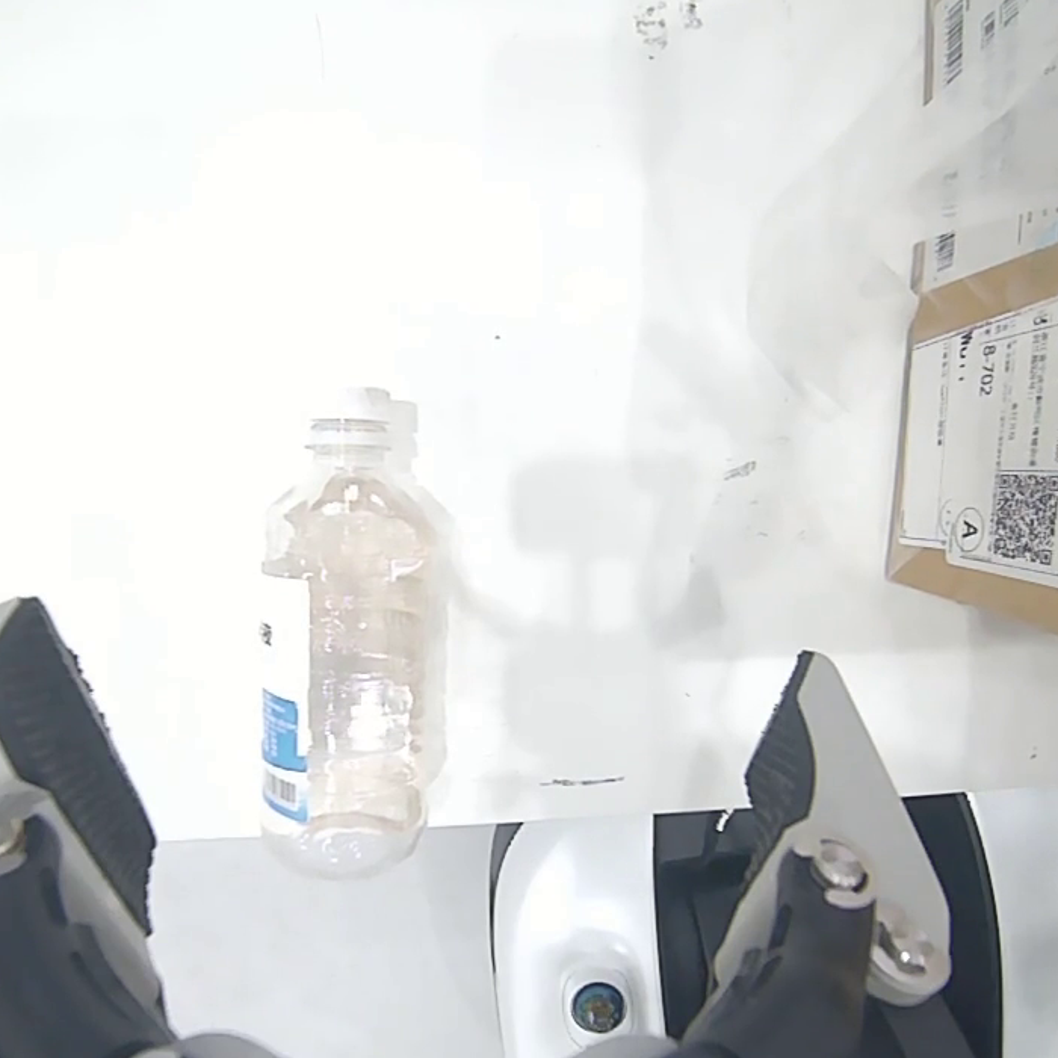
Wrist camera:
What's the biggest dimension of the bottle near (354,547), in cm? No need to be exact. 19 cm
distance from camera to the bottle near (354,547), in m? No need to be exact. 0.30 m
